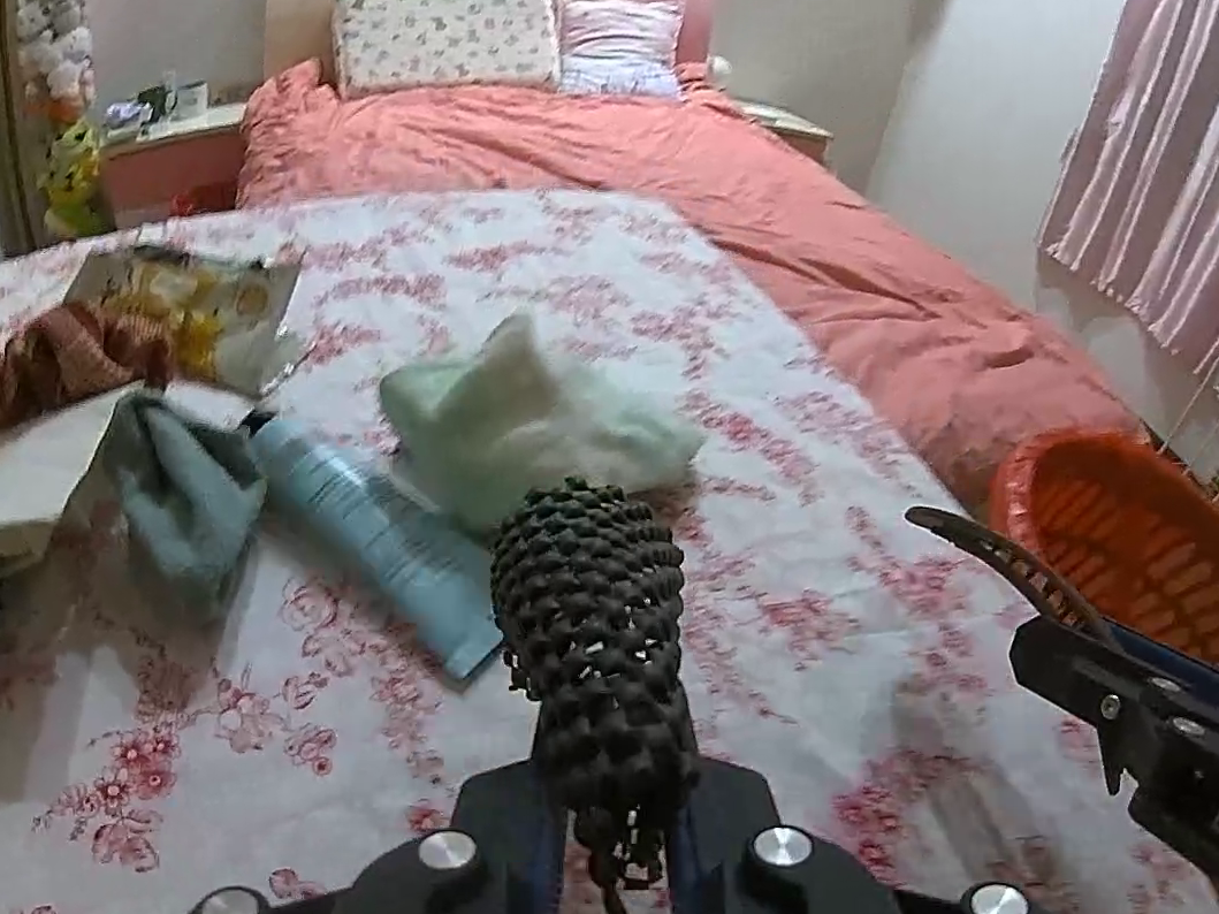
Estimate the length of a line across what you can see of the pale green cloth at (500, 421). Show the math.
Real size ≈ 7.9 cm
Opposite edges: (400, 445), (641, 389)
Apparent size = sqrt((641 - 400)^2 + (445 - 389)^2) = 247 px
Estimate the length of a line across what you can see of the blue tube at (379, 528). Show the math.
Real size ≈ 3.0 cm
Opposite edges: (341, 569), (411, 496)
Apparent size = sqrt((411 - 341)^2 + (569 - 496)^2) = 101 px
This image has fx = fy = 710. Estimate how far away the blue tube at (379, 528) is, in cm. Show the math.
Distance from the camera = focal length * real size / apparent size = 710 * 3.0 / 101 = 21.1 cm
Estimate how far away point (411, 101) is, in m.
1.528
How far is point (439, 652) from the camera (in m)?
0.183
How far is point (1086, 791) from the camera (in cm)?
18.8
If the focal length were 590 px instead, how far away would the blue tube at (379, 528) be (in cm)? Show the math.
Distance from the camera = focal length * real size / apparent size = 590 * 3.0 / 101 = 17.5 cm
